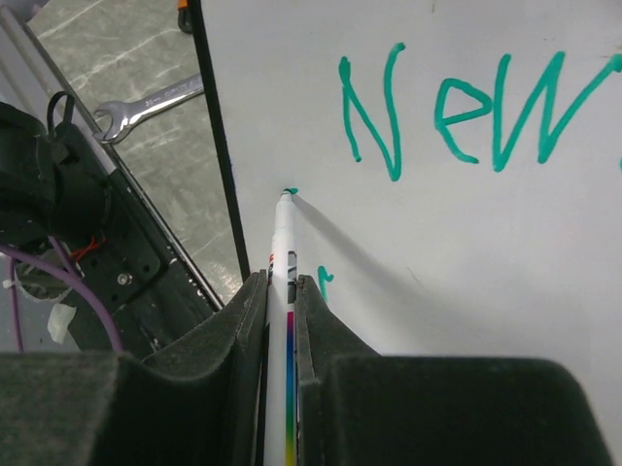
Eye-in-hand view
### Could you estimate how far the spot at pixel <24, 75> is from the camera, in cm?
about 45.6 cm

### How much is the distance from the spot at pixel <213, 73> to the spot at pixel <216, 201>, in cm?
about 22.1 cm

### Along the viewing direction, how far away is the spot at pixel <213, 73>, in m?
about 0.160 m

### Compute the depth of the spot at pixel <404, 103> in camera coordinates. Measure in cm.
about 14.7 cm

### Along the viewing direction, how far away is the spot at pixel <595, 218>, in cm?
about 15.3 cm

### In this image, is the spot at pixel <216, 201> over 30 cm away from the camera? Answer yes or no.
yes

